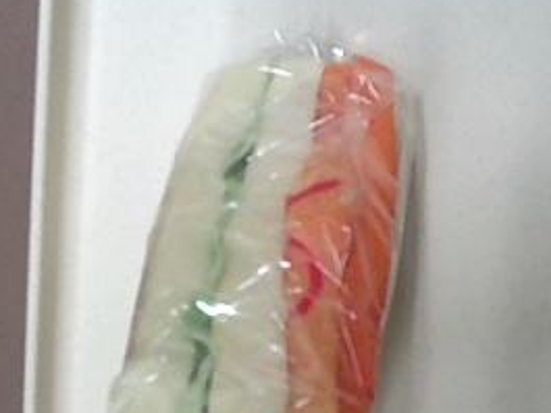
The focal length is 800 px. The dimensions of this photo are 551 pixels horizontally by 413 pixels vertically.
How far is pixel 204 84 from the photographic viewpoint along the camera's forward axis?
217mm

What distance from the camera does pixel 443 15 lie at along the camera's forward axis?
20.3 cm

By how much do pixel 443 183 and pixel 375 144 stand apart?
0.120 feet

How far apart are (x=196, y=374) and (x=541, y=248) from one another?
112mm

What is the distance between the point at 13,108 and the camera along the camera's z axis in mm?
231

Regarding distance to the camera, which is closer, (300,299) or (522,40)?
(300,299)

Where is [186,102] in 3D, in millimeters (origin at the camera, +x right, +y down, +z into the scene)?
(-24, -28, 219)

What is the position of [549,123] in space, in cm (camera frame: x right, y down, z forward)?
(7.0, -2.1, 20.2)

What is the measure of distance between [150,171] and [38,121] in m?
0.03

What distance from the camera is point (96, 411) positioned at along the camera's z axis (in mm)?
237

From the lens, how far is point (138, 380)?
0.13 m

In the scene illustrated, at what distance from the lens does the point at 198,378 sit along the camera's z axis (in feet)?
0.43

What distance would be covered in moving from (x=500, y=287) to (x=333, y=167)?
7.0 centimetres

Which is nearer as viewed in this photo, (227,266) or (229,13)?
(227,266)

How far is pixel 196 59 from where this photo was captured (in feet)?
0.71

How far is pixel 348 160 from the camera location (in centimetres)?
17.2

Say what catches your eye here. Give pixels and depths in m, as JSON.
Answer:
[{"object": "sandwich", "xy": [260, 387], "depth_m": 0.131}]

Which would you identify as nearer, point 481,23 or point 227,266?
point 227,266
